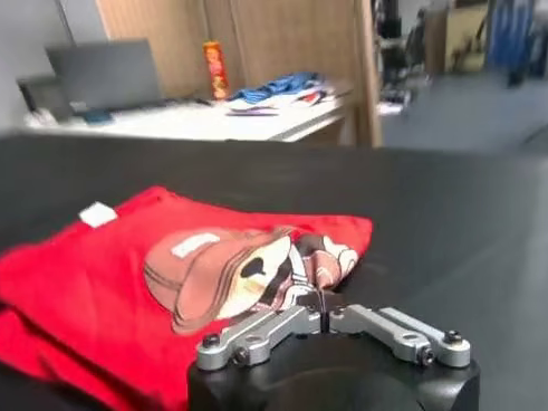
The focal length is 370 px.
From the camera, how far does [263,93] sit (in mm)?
1083

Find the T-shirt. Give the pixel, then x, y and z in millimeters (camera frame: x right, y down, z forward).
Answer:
(88,279), at (-128, 52, 263)

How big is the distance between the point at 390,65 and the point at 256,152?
18.346 ft

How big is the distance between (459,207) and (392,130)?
3.51 m

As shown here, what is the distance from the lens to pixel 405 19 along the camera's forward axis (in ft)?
19.84

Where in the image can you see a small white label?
(96, 216)

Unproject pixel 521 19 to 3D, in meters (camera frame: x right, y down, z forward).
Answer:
(3.881, -2.911, 5.462)

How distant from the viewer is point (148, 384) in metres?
0.20

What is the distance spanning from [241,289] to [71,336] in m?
0.11

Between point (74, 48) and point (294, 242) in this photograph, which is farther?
point (74, 48)

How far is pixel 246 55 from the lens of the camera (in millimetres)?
1522

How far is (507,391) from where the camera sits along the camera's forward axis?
176 millimetres

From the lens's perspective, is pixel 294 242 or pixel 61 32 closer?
pixel 294 242

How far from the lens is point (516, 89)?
430.5cm

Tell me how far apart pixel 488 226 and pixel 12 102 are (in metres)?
3.61

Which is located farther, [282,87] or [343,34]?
[343,34]

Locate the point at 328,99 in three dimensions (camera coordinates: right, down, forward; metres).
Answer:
(0.160, -0.304, 1.057)

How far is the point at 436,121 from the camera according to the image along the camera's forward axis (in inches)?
143.43

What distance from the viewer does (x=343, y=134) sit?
120.6 cm
